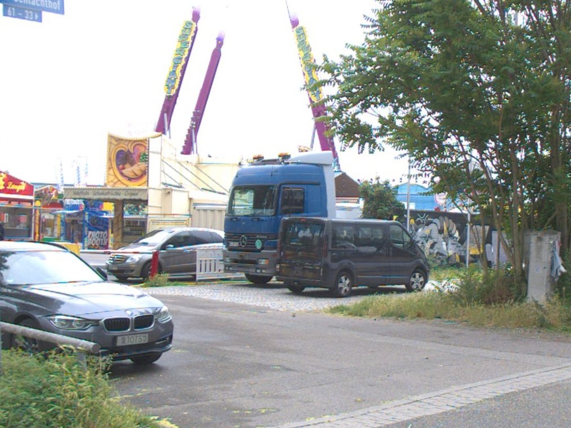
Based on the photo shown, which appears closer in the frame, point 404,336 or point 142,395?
point 142,395

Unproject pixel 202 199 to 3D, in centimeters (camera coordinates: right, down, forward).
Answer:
(-325, -55, 3608)

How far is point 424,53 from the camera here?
61.5ft

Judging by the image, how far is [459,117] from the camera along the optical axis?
1612 cm

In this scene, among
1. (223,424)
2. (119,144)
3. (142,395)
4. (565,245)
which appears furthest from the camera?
(119,144)

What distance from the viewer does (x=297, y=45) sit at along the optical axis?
70886 mm

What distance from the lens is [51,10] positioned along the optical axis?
832 cm

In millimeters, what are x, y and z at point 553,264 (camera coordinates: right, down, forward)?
(4847, 866, 16148)

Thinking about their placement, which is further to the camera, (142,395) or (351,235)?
(351,235)

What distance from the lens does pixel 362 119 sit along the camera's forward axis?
1706 centimetres

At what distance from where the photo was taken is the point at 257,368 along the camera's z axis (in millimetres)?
11059

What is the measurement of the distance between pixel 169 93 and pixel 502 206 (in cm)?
5723

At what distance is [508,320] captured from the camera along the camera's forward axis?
15588 mm

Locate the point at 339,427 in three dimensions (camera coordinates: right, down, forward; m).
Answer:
(0.47, 1.78, 7.89)

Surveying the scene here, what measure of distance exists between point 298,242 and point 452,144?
7.24 metres

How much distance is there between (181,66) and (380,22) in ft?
186

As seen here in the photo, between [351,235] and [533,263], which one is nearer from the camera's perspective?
[533,263]

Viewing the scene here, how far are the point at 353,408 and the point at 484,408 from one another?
128 cm

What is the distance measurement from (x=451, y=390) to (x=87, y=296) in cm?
426

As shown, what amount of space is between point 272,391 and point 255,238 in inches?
640

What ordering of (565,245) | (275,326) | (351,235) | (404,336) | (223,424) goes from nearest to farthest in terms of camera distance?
(223,424)
(404,336)
(275,326)
(565,245)
(351,235)

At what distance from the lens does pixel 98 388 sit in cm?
765

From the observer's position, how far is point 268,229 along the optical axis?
25.3 meters
